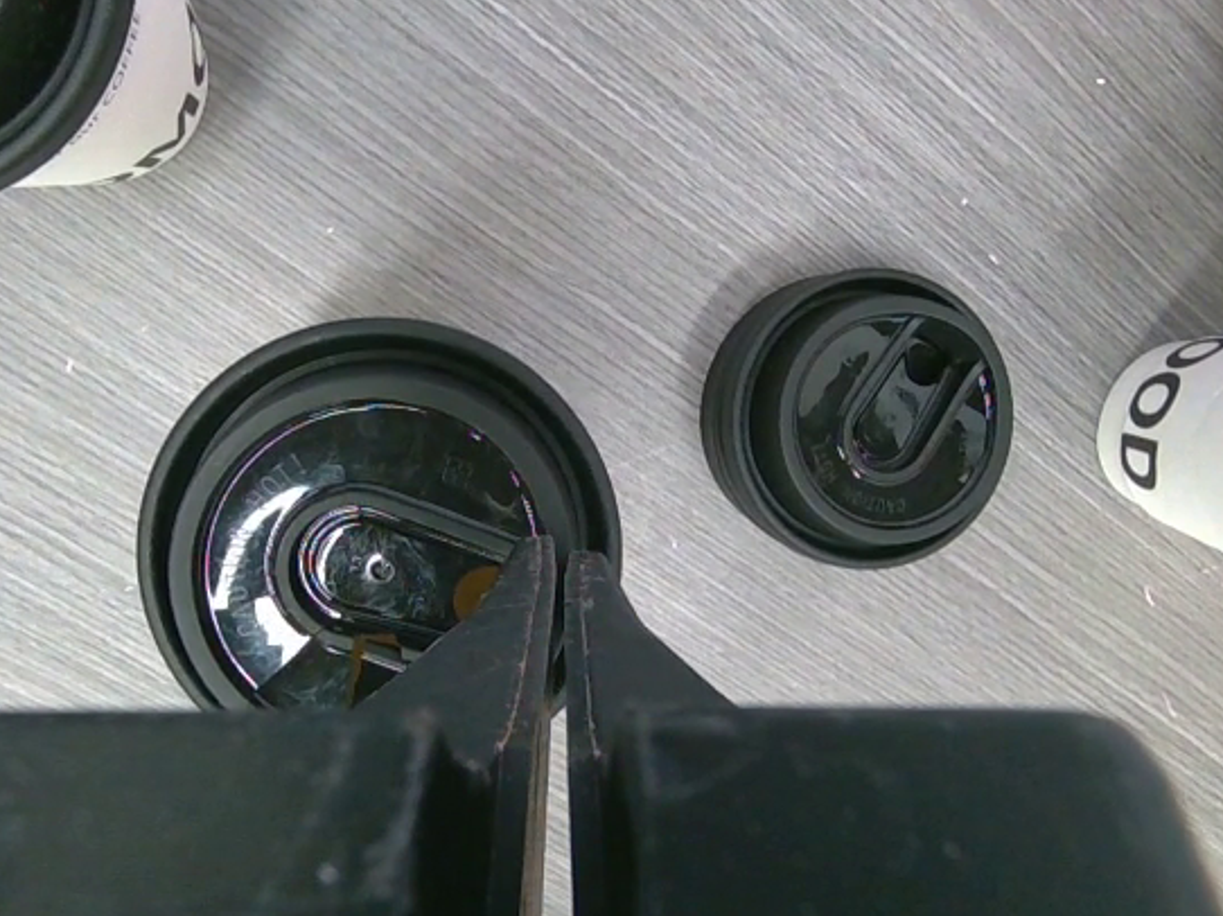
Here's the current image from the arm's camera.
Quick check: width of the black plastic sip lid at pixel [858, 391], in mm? roughly 88 millimeters
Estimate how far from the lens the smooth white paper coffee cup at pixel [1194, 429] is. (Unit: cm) roughly 26.1 centimeters
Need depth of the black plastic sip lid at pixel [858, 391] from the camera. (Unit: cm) roughly 24.6 centimeters
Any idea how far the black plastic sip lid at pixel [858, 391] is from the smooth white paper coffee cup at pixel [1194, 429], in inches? roughly 4.2 inches
